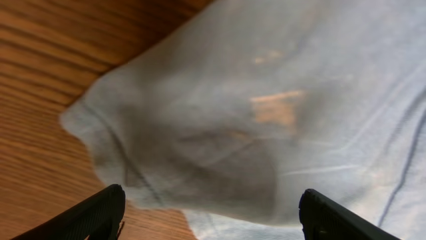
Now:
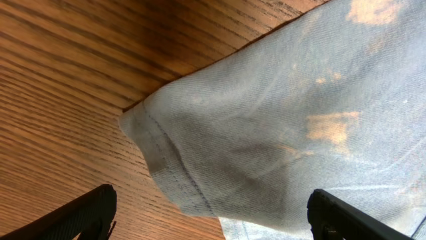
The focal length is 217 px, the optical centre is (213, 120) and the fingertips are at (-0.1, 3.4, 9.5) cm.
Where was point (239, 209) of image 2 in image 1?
[189, 198]
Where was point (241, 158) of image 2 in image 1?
[189, 147]
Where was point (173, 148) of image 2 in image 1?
[117, 141]
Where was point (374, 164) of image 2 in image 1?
[329, 144]
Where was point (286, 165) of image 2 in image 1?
[237, 152]
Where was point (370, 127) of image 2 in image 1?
[318, 105]
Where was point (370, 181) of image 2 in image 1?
[329, 162]
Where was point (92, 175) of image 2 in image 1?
[50, 175]
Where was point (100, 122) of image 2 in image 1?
[46, 120]
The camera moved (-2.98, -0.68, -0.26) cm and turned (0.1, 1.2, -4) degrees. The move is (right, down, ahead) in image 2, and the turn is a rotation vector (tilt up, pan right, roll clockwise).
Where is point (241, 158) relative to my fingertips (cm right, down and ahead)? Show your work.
Same point in image 1: (189, 147)
Lens distortion: small
Without the rotation = (189, 147) rotated by (-0.1, -1.2, 4) degrees = (183, 146)
Shift in x = 183 - 241 = -58 px
Pixels from centre = 183 - 213 = -30 px
Depth = (focal length * move right - pixels from centre * move ahead) / shift = (217 * (-2.98) - (-30) * (-0.26)) / (-58) = (-646.66 - 7.8) / (-58) = -654.46 / (-58) = 11.3 cm
Right of the camera = (x - centre x) * depth / focal length = (241 - 213) * 11.3 / 217 = 1.5 cm
Down from the camera = (y - centre y) * depth / focal length = (158 - 120) * 11.3 / 217 = 2.0 cm
Offset = (right, down, depth) - fingertips = (1.5, 2.0, 11.3) - (-0.1, 3.4, 9.5) = (1.6, -1.4, 1.8) cm
Would closing now pinch that exact spot? no
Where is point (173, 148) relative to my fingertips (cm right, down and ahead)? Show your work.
Same point in image 1: (117, 141)
Lens distortion: small
Without the rotation = (117, 141) rotated by (-0.1, -1.2, 4) degrees = (110, 135)
Shift in x = 110 - 173 = -63 px
Pixels from centre = 110 - 213 = -103 px
Depth = (focal length * move right - pixels from centre * move ahead) / shift = (217 * (-2.98) - (-103) * (-0.26)) / (-63) = (-646.66 - 26.78) / (-63) = -673.44 / (-63) = 10.7 cm
Right of the camera = (x - centre x) * depth / focal length = (173 - 213) * 10.7 / 217 = -2.0 cm
Down from the camera = (y - centre y) * depth / focal length = (148 - 120) * 10.7 / 217 = 1.4 cm
Offset = (right, down, depth) - fingertips = (-2.0, 1.4, 10.7) - (-0.1, 3.4, 9.5) = (-1.9, -2.0, 1.2) cm
Would closing now pinch that exact spot? no
